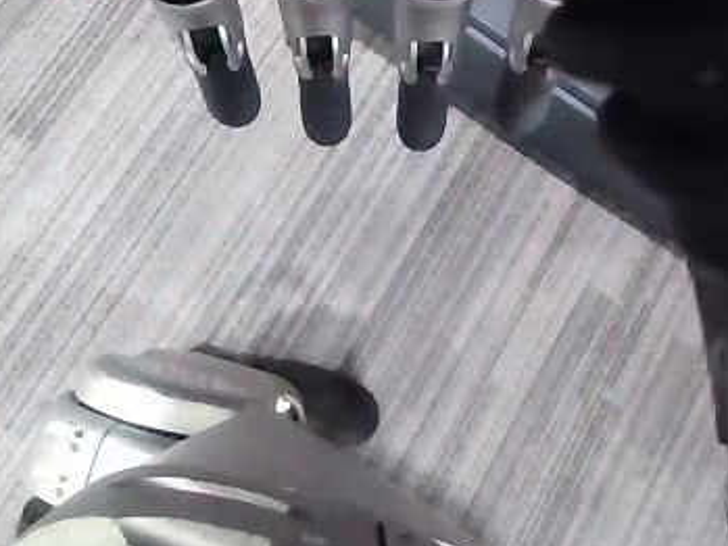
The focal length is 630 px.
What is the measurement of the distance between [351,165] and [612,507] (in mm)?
415

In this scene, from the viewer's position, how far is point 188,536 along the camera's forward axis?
0.14 m

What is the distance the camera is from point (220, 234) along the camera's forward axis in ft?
1.96

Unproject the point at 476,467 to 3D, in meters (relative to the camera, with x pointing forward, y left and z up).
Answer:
(0.589, -0.107, -0.184)

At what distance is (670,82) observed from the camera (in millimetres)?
64

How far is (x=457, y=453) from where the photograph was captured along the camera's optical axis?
0.59 metres

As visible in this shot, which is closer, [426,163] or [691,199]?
[691,199]

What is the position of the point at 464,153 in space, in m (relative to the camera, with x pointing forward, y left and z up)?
(0.633, -0.101, 0.120)

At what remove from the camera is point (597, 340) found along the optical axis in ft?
2.03

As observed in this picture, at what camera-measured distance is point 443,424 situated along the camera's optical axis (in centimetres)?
59.2

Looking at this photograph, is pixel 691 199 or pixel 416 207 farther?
pixel 416 207

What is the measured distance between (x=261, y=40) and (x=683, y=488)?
0.60m

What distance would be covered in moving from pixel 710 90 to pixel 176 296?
22.26 inches

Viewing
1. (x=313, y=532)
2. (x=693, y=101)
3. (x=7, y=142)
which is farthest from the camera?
(x=7, y=142)

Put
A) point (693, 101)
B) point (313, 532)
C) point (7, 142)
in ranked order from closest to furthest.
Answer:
point (693, 101) < point (313, 532) < point (7, 142)

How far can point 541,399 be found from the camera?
60.4 cm

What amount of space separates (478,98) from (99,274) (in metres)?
0.39

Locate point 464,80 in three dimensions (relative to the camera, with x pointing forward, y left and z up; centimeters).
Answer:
(59.7, -9.5, 18.1)

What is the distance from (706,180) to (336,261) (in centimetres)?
54.2

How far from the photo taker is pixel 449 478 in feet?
1.92

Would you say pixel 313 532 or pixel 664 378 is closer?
pixel 313 532

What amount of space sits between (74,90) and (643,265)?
57.4cm

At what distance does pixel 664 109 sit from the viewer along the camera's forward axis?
0.07 metres
